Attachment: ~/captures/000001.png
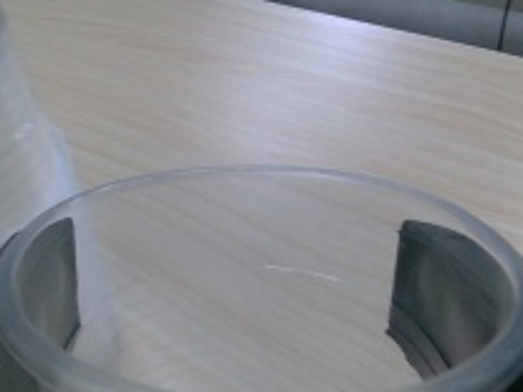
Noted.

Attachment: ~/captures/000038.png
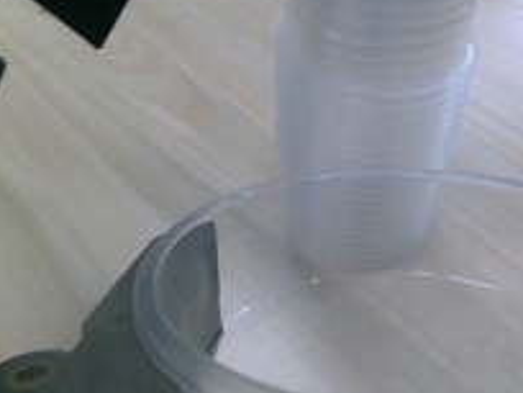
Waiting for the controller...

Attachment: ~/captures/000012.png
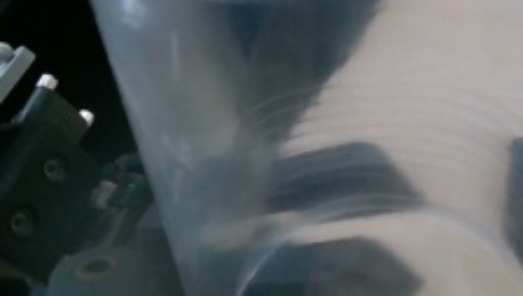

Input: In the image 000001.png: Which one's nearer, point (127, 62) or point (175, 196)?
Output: Point (175, 196).
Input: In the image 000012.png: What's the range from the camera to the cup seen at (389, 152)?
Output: About 0.06 meters.
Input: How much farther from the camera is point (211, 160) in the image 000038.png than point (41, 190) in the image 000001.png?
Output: 0.15 meters.
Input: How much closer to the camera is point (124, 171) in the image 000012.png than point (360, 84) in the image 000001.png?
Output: 0.17 meters.
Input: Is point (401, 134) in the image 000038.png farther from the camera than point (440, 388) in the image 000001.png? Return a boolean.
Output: True
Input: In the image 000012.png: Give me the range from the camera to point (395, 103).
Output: About 0.06 meters.
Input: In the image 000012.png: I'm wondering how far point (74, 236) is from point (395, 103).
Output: About 0.15 meters.
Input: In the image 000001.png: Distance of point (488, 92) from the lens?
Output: About 0.37 meters.
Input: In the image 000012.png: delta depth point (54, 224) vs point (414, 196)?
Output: About 0.12 meters.
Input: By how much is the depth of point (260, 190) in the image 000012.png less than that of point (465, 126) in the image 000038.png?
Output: 0.24 meters.
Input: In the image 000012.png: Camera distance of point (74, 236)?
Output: About 0.18 meters.
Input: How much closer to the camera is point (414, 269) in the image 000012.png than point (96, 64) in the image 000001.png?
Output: 0.33 meters.
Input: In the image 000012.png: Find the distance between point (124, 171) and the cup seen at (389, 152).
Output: About 0.16 meters.
